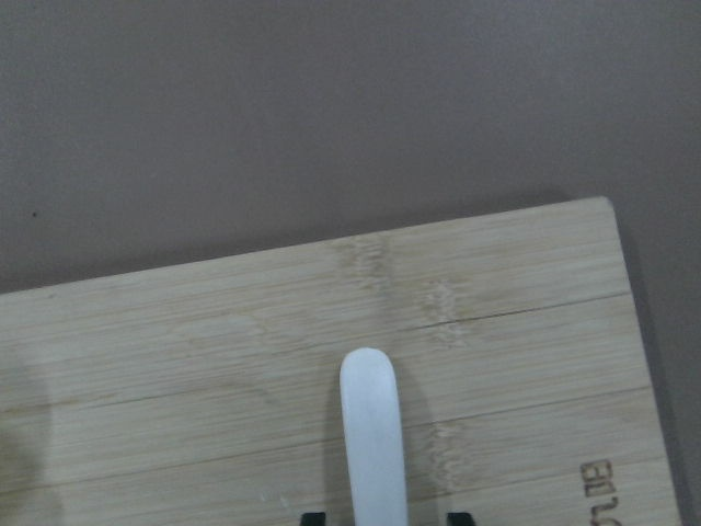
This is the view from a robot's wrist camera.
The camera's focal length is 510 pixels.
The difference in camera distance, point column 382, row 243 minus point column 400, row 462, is two centimetres.
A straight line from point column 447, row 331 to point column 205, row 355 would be eight centimetres long.
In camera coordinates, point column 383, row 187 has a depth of nineteen centimetres.
